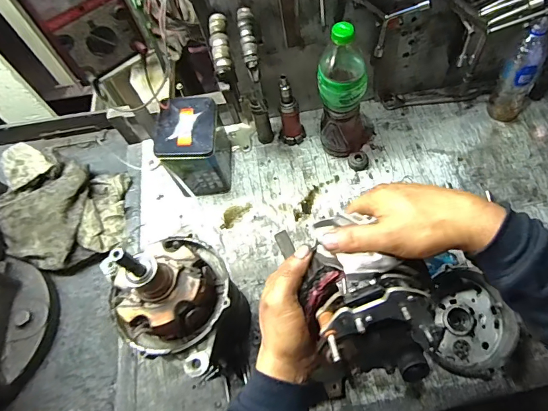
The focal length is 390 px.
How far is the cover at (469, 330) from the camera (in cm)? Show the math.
Edges: (469, 268), (469, 378)
Physical size ≈ 16.4 cm
Size in pixels = 378 − 268 = 110 px
Depth = focal length × physical size / size in pixels = 390 × 16.4 / 110 = 58.1 cm
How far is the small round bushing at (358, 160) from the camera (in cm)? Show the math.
Edges: (347, 161), (369, 161)
Physical size ≈ 4.1 cm
Size in pixels = 369 − 347 = 22 px
Depth = focal length × physical size / size in pixels = 390 × 4.1 / 22 = 72.7 cm
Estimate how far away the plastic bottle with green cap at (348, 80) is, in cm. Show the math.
Edges: (340, 21), (348, 156)
Physical size ≈ 22.8 cm
Size in pixels = √((348 − 340)² + (156 − 21)²) = 135 px
Depth = focal length × physical size / size in pixels = 390 × 22.8 / 135 = 65.9 cm
